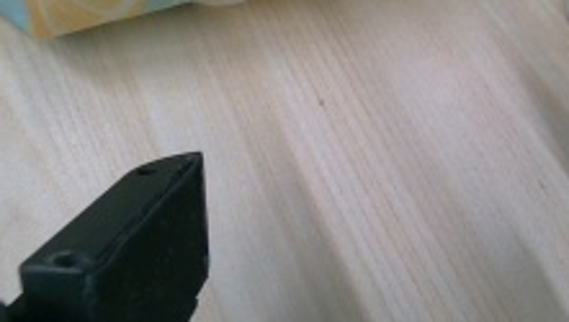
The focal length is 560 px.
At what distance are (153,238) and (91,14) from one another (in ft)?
0.261

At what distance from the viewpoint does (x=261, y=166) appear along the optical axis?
5.44 inches

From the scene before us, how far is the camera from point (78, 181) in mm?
144

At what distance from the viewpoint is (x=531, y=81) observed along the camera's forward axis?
0.135 metres

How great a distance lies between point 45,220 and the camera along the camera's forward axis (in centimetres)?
14.1

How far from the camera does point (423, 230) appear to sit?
0.416 ft

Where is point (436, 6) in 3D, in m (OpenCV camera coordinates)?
(0.041, -0.042, 0.147)

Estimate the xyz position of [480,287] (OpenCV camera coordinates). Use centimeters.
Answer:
(4.4, 2.8, 12.1)

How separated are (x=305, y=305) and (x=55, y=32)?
0.290 ft

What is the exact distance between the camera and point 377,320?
0.399 feet

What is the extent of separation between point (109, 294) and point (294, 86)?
0.286 ft

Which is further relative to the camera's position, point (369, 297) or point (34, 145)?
point (34, 145)

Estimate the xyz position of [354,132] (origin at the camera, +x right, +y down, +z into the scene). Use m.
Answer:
(0.018, -0.007, 0.138)

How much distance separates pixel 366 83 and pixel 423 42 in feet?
0.063

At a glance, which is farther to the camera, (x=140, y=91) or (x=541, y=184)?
(x=140, y=91)

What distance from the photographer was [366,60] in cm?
14.4

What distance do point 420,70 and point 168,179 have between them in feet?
0.261

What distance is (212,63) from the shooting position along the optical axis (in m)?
0.150

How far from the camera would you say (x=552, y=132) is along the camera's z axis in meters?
0.130

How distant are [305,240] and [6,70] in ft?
0.303

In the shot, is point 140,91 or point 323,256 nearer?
point 323,256
